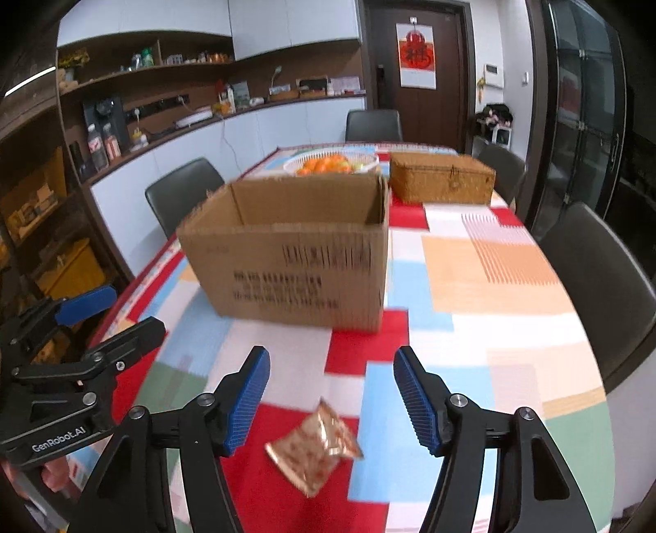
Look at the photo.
How far is the box at (287, 262) from the table at (492, 287)?
A. 0.197 meters
B. 0.312 meters
B
Could you work out the distance between pixel (364, 129) and the snack packet at (314, 446)?
A. 1.759 meters
B. 0.951 meters
A
Estimate the real-world distance between the closed wicker case at (440, 178) and pixel (297, 114).
A. 3.494 meters
B. 1.693 meters
B
What's the as-the-crow-flies distance from pixel (482, 310) to pixel (512, 331)?
A. 0.018 meters
B. 0.032 meters
C. 0.056 meters
C
Please report the distance between the lens and the table at (492, 287).
A. 0.339 meters
B. 0.085 meters
C. 0.170 meters
A
Give me the range from the camera to the closed wicker case at (440, 178).
A. 0.987 meters
B. 0.129 meters
C. 0.501 meters
D. 0.254 meters
C
Not the pixel distance, the real one: how far is pixel (182, 116) from pixel (297, 243)?
A. 3.449 meters
B. 1.993 meters
C. 1.151 meters
D. 0.665 meters
B
